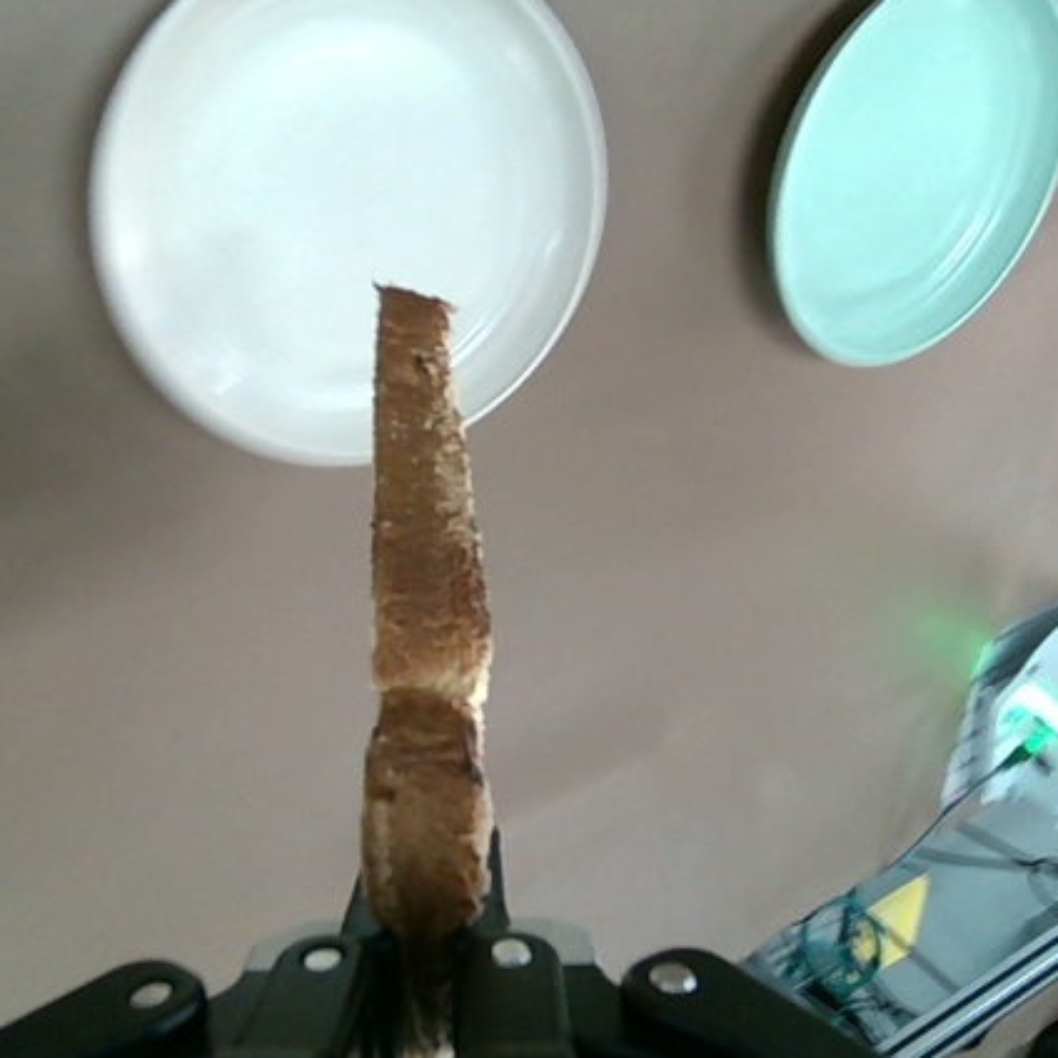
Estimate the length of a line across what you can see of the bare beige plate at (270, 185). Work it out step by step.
Physical span ≈ 20.0 cm
Opposite edges: (101, 286), (594, 95)
Apparent span = √((594 - 101)² + (286 - 95)²) = 529 px
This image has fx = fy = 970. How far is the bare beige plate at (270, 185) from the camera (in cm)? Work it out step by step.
Distance = focal length × physical span / apparent span = 970 × 20.0 / 529 = 36.7 cm
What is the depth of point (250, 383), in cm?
38.3
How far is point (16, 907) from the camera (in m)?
0.471
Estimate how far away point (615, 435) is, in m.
0.504
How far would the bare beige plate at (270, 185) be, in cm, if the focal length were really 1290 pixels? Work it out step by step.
Distance = focal length × physical span / apparent span = 1290 × 20.0 / 529 = 48.8 cm
